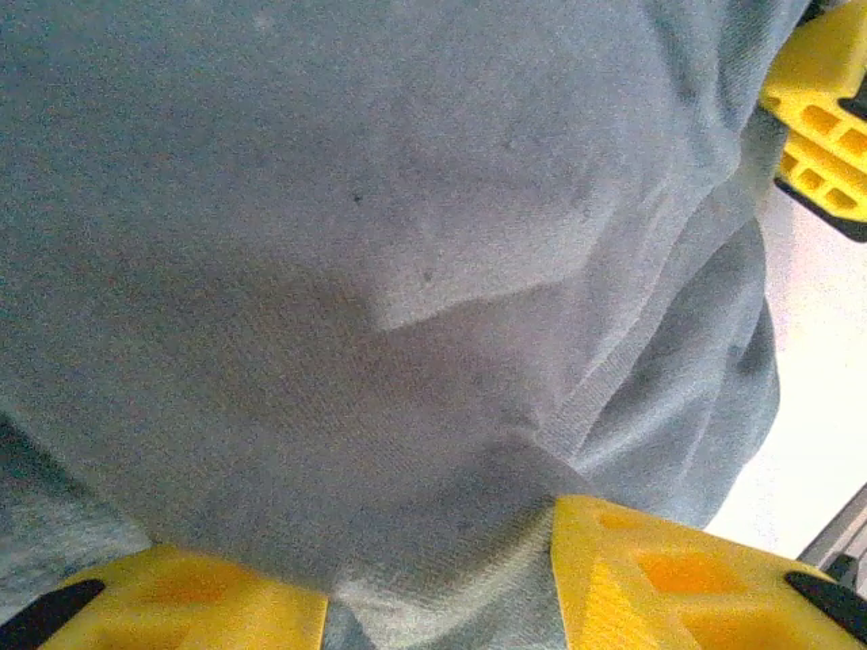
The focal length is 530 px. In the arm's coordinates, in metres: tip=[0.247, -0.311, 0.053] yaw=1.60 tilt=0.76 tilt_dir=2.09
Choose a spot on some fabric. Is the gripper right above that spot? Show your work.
Fabric: at (374, 278)
Where the gripper would land: (443, 522)
Error right in the picture ~ -0.005 m
Error up in the picture ~ 0.042 m
Picture right, in the arm's axes = (cos(yaw), sin(yaw)) = (cos(1.60), sin(1.60)) = (-0.029, 1.000)
Picture up, in the arm's axes = (-sin(yaw), cos(yaw)) = (-1.000, -0.029)
Move = error right * picture right + error up * picture up = -0.005 * (-0.029, 1.000) + 0.042 * (-1.000, -0.029) = (-0.042, -0.006) m
Target = tip + move = (0.247, -0.311) + (-0.042, -0.006) = (0.205, -0.317) m
Distance to move = sqrt((-0.042)**2 + (-0.006)**2) = 0.042 m
Lined up (within 0.02 m)? 0.042 >= 0.02, so no
